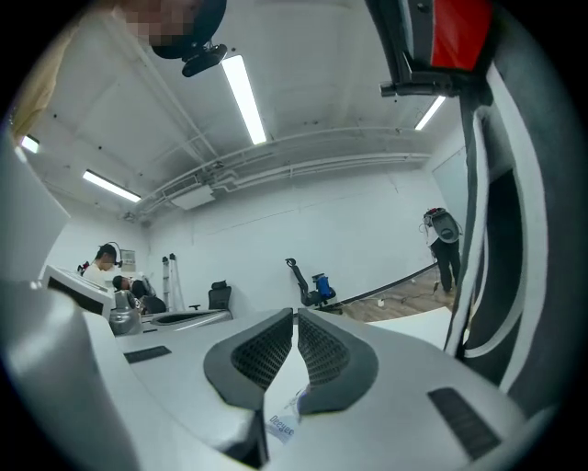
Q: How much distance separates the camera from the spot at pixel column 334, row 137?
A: Close to 244.2 cm.
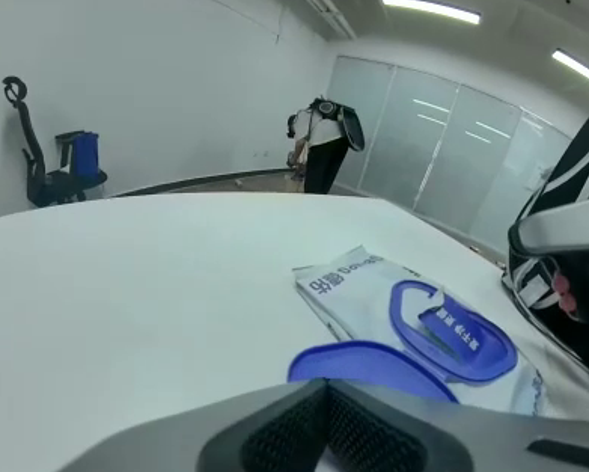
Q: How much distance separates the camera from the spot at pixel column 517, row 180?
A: Close to 261.3 cm.
